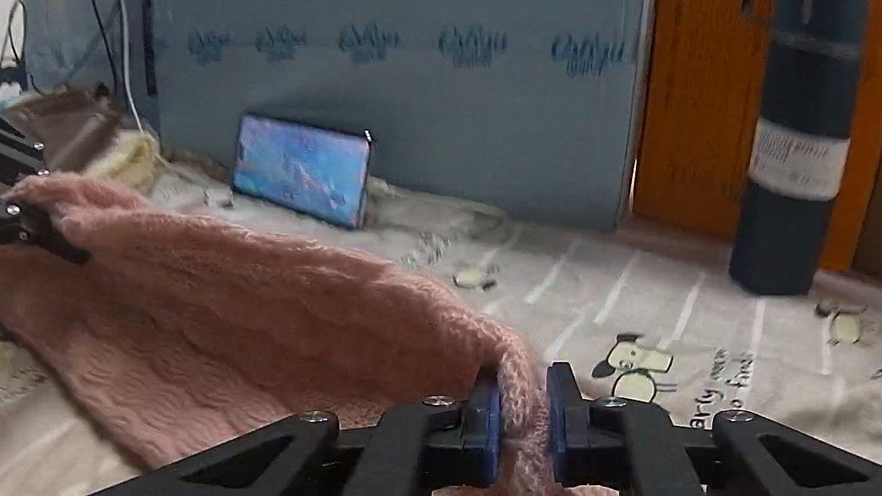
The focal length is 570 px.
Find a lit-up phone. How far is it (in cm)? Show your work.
Pixel: (303, 170)
Opposite edges: (295, 211), (309, 125)
Span in pixels = √((309 - 295)² + (211 - 125)²) = 87 px
Actual span ≈ 6.8 cm
Depth = focal length × actual span / span in pixels = 570 × 6.8 / 87 = 44.6 cm
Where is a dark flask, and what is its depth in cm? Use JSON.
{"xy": [798, 129], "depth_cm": 30.9}
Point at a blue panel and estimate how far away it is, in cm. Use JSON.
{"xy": [416, 37], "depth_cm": 39.6}
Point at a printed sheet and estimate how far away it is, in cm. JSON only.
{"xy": [691, 311], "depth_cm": 33.2}
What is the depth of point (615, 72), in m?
0.380
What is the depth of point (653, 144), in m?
0.433
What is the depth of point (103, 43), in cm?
47.9
